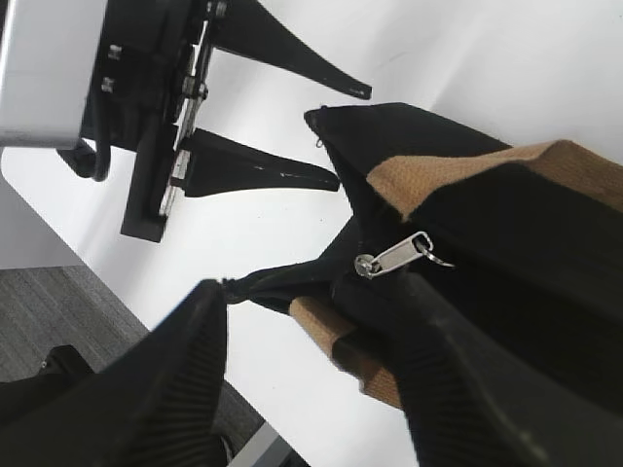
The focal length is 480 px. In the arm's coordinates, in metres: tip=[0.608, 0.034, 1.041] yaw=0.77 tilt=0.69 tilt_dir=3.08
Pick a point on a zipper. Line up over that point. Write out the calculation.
Zipper: pixel (416, 247)
Where the gripper would land: (478, 268)
Error right in the image ≈ 0.006 m, after correcting for the viewing angle (in raw pixels, the point is left of the landing spot)
Error up in the image ≈ 0.016 m
Image right, in the arm's axes = (cos(yaw), sin(yaw)) = (cos(0.77), sin(0.77)) = (0.718, 0.696)
Image up, in the arm's axes = (-sin(yaw), cos(yaw)) = (-0.696, 0.718)
Move = error right × image right + error up × image up = 0.006 × (0.718, 0.696) + 0.016 × (-0.696, 0.718) = (-0.007, 0.016) m
Target = tip + move = (0.608, 0.034) + (-0.007, 0.016) = (0.601, 0.050) m
Distance to move = √((-0.007)² + 0.016²) = 0.017 m
Lined up to begin with (within 0.02 m)? 0.017 < 0.02, so yes
